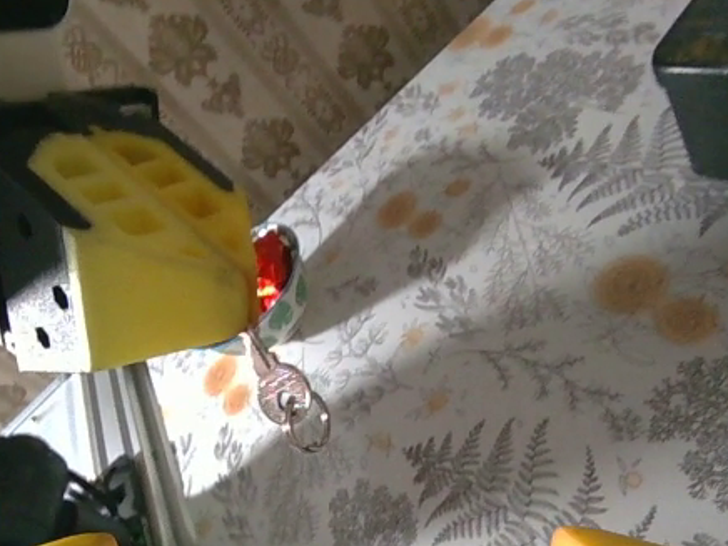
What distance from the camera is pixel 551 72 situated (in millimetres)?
541

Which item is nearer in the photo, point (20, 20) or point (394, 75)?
point (20, 20)

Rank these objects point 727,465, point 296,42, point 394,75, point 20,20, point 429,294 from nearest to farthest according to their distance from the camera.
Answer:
point 20,20
point 727,465
point 429,294
point 296,42
point 394,75

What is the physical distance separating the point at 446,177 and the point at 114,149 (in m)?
0.397

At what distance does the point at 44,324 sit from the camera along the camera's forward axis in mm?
149

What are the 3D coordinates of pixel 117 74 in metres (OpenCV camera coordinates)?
(-0.236, -0.189, 0.621)

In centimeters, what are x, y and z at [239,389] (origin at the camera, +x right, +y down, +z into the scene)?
(-10.1, 9.5, 52.0)

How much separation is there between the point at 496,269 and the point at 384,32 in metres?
0.381

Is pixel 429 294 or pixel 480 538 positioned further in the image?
pixel 429 294

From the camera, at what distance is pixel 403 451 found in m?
0.394

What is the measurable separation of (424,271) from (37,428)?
0.474m

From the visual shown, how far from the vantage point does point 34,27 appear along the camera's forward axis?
16.2 cm

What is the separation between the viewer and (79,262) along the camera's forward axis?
0.131 meters

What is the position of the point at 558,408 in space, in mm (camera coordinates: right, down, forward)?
(105, 74, 356)

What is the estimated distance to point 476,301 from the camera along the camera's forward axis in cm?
43.7

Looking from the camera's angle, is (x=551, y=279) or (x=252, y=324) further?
(x=551, y=279)

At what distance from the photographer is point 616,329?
1.199ft

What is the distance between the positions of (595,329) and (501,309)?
64 mm

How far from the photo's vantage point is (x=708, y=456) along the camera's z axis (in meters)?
0.299

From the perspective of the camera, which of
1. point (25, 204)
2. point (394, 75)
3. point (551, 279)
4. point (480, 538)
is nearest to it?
point (25, 204)

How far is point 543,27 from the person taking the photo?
58.7cm

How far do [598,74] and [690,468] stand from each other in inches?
12.44

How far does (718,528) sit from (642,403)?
0.070 meters
